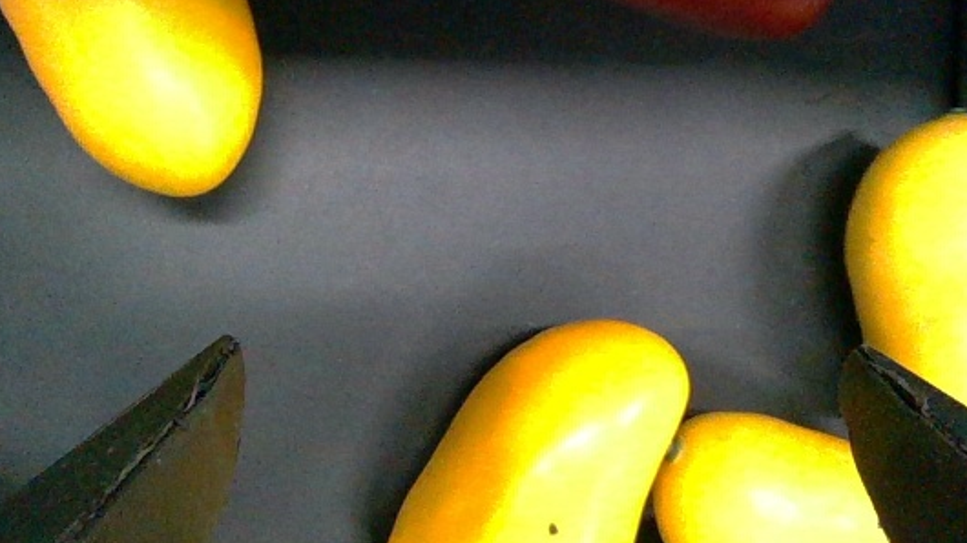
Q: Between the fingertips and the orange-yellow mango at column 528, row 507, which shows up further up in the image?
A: the fingertips
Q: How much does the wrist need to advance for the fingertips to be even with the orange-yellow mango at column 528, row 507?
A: 1.6 inches
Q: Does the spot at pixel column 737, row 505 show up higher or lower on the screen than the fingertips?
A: lower
